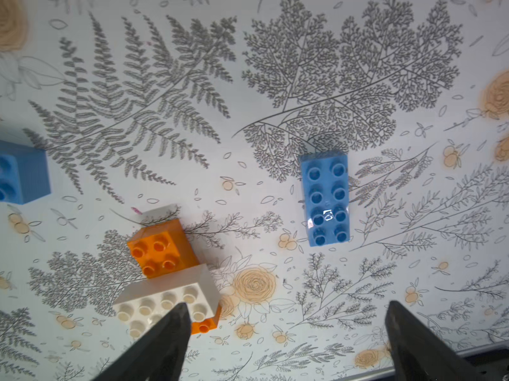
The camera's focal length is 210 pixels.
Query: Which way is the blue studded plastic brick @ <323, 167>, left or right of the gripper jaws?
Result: Right.
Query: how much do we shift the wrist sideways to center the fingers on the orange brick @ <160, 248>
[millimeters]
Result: Left by 91mm.
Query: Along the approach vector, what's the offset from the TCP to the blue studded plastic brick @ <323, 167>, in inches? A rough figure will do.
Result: Approx. 3in.
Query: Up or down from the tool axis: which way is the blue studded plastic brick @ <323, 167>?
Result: Up.
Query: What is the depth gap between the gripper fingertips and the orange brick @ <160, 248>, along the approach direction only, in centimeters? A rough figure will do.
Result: Approx. 6cm.
